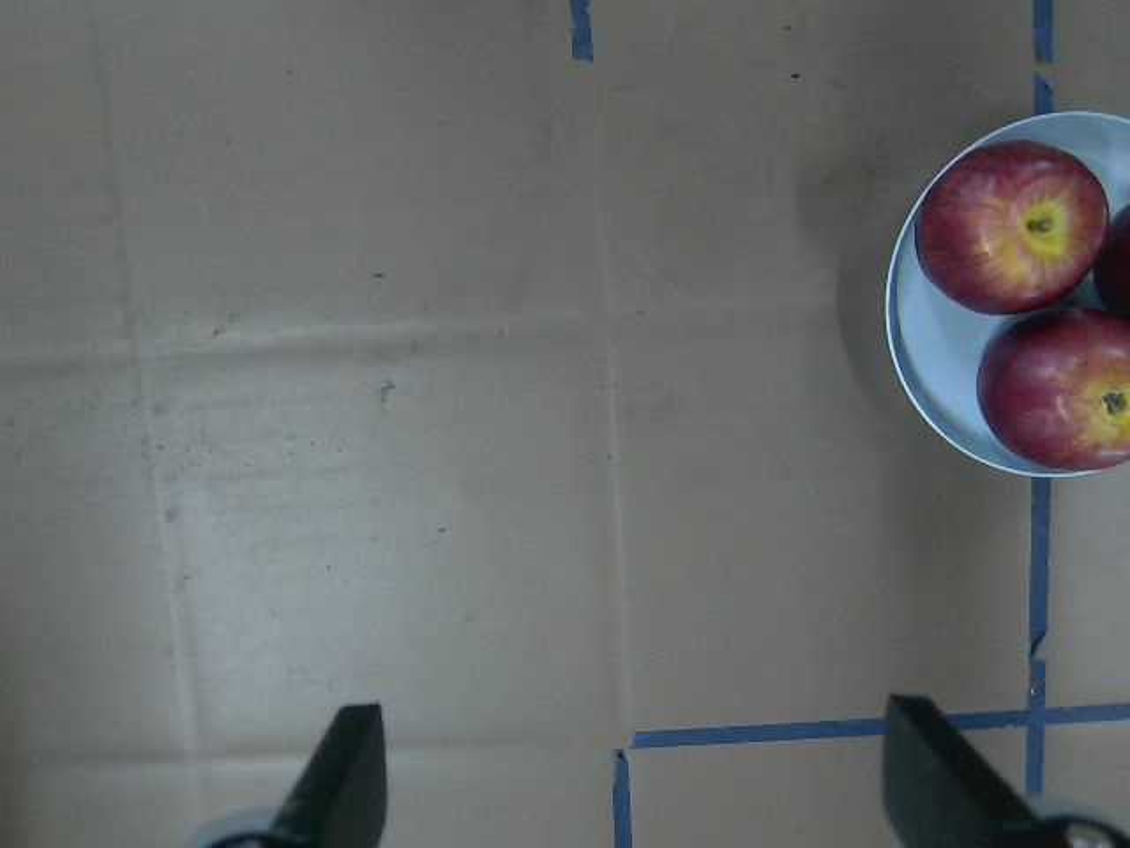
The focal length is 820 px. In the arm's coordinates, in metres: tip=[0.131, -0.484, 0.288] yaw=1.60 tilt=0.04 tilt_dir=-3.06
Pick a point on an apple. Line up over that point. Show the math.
Apple: at (1010, 228)
Going straight down, the gripper lands at: (597, 499)
Offset right in the picture ≈ 0.182 m
Offset up in the picture ≈ 0.128 m
Picture right, in the arm's axes = (cos(yaw), sin(yaw)) = (cos(1.60), sin(1.60)) = (-0.029, 1.000)
Picture up, in the arm's axes = (-sin(yaw), cos(yaw)) = (-1.000, -0.029)
Move = offset right · picture right + offset up · picture up = 0.182 · (-0.029, 1.000) + 0.128 · (-1.000, -0.029) = (-0.133, 0.178) m
New position = tip + move = (0.131, -0.484) + (-0.133, 0.178) = (-0.002, -0.306) m
Distance to move = √((-0.133)² + 0.178²) = 0.222 m
Lined up to begin with (within 0.02 m)? 0.222 ≥ 0.02, so no
